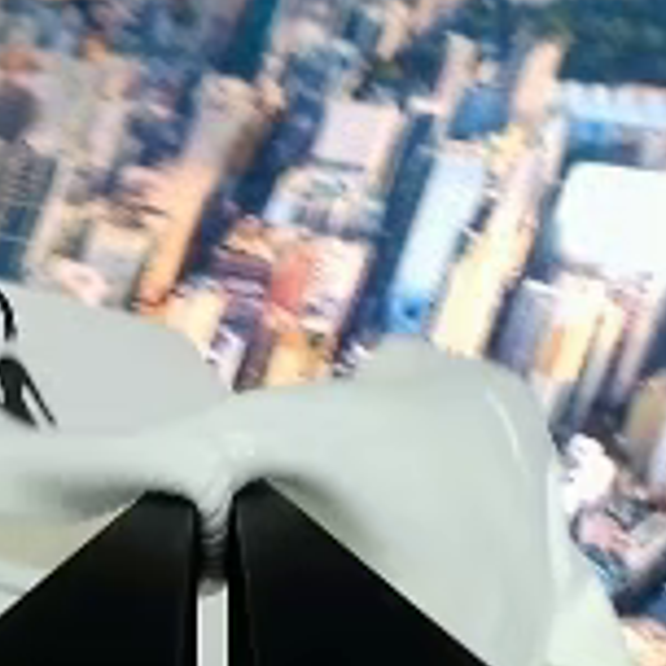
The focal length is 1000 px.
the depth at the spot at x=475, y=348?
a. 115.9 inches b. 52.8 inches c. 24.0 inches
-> c
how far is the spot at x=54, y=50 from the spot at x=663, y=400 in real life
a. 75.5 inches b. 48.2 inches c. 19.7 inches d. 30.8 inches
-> c
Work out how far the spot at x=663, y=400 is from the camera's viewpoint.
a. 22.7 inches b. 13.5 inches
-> a
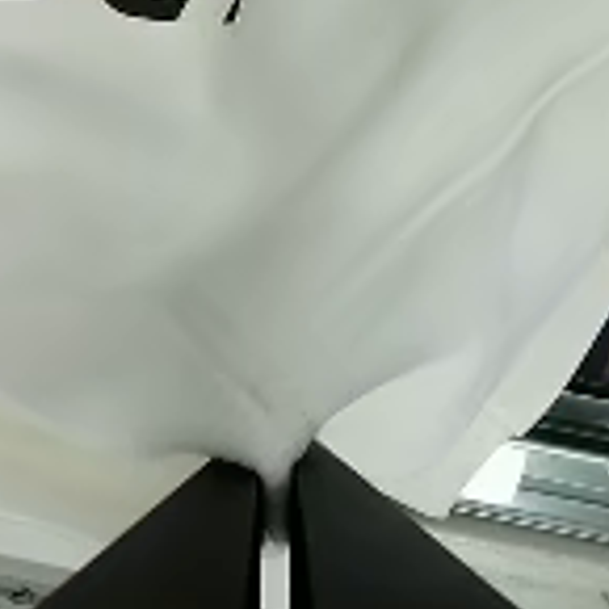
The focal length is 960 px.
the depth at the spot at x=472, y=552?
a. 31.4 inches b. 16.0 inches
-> b
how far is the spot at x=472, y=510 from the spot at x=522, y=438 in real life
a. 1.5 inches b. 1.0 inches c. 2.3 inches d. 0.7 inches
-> a
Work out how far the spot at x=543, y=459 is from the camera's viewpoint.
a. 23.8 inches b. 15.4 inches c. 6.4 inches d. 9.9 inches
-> b
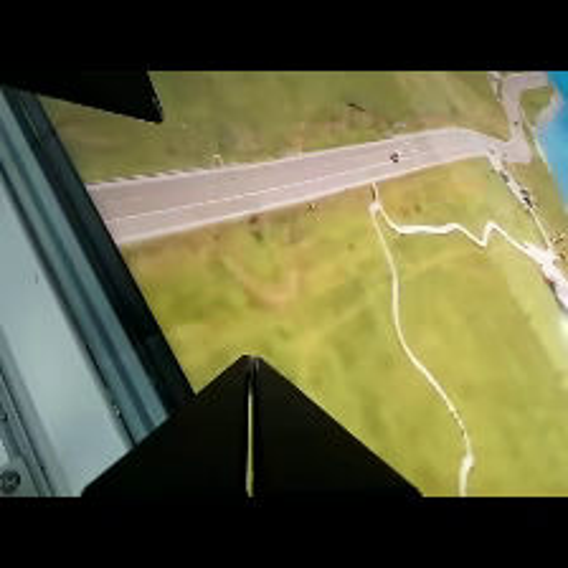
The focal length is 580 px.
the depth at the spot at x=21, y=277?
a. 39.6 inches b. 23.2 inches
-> b
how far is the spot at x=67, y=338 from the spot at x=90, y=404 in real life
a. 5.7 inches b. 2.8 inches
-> b
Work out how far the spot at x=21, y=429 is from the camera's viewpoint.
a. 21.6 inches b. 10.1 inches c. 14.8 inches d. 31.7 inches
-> a
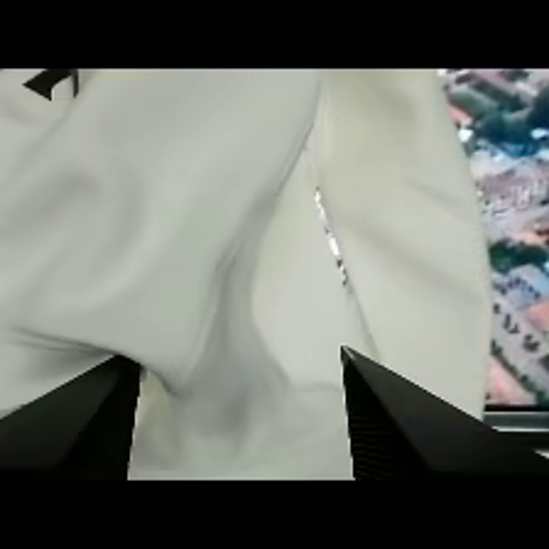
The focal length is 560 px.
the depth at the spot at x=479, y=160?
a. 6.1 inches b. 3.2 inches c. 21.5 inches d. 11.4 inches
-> d
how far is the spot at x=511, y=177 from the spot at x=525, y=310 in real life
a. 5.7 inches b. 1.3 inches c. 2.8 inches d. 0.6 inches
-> c
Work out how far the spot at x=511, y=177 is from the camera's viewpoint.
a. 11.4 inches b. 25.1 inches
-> a
